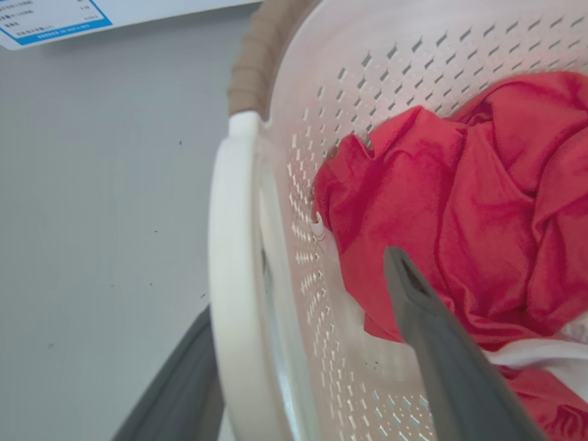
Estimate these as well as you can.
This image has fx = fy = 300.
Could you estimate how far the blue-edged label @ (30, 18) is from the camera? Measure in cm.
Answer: about 20.4 cm
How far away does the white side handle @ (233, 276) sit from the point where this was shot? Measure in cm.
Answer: about 6.6 cm
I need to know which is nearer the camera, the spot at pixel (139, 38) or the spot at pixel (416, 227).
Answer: the spot at pixel (416, 227)
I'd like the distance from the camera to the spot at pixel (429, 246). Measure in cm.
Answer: about 17.9 cm
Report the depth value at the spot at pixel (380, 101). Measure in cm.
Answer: about 16.4 cm
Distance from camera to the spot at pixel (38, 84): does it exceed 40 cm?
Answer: no
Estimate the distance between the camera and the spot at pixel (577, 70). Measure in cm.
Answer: about 15.1 cm
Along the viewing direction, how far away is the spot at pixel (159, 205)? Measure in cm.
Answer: about 23.4 cm
